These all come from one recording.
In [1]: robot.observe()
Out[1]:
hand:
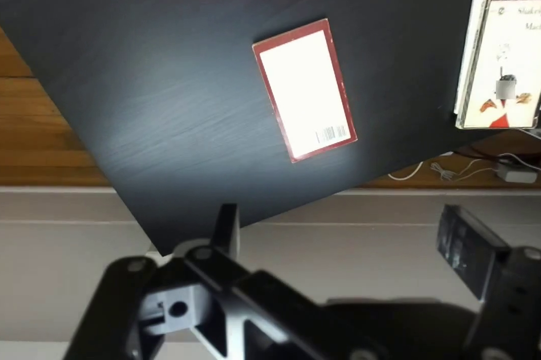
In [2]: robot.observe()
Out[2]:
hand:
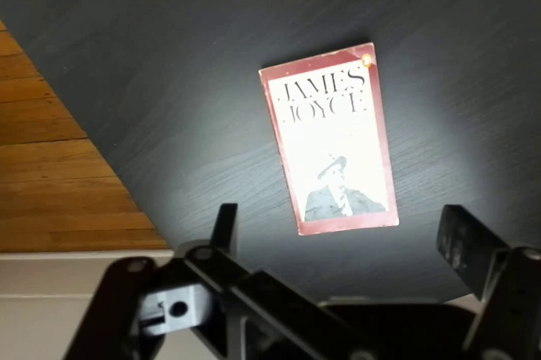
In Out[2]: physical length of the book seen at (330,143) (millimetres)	192
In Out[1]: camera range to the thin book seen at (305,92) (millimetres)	549
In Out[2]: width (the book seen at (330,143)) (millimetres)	110
